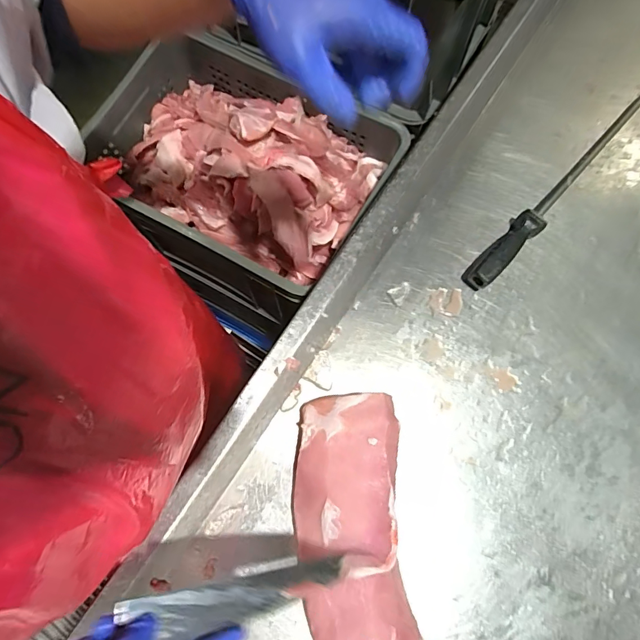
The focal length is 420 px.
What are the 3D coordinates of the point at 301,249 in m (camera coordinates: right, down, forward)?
(-0.031, -0.115, 0.696)

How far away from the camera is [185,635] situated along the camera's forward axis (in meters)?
0.321

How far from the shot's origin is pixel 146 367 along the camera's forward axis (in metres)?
0.317

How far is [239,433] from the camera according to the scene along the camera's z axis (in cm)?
50.2

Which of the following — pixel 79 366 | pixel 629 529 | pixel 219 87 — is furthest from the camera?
pixel 219 87

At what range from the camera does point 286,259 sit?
796 mm

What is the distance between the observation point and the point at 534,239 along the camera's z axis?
1.959ft

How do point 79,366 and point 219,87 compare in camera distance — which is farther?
point 219,87

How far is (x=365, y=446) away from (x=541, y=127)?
541 mm

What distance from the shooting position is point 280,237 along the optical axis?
69.6cm

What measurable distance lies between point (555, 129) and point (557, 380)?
1.231ft

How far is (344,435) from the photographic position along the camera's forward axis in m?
0.469

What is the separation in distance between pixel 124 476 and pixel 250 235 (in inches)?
20.52

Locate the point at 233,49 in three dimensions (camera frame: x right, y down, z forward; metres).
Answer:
(-0.158, -0.487, 0.779)

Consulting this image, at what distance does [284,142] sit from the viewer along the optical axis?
2.248 feet

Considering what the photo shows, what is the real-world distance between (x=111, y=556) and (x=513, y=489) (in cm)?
44.9

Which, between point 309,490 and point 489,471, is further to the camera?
point 489,471

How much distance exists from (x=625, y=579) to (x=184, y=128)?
0.930m

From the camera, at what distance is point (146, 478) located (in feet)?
1.135

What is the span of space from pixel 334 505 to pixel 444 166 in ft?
1.571

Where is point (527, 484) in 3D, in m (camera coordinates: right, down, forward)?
(0.250, 0.200, 0.515)

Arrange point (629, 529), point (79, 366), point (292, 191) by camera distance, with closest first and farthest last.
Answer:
point (79, 366)
point (629, 529)
point (292, 191)

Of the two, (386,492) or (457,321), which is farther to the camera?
(457,321)
